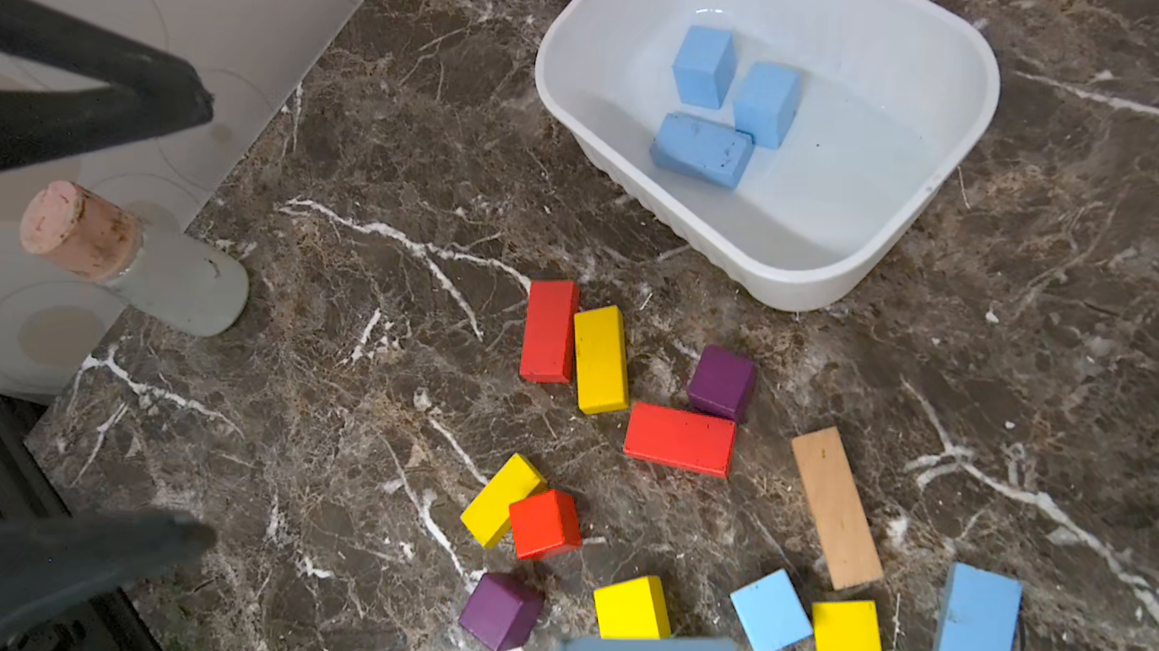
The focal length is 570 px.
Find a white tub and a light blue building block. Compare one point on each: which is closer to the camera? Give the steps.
White tub: pixel (902, 77), depth ≈ 33.1 cm
Light blue building block: pixel (773, 617), depth ≈ 27.2 cm
Compare the depths: 27.2 < 33.1
Answer: light blue building block
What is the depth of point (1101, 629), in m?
0.265
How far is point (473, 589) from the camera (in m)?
0.343
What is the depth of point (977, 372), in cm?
30.6
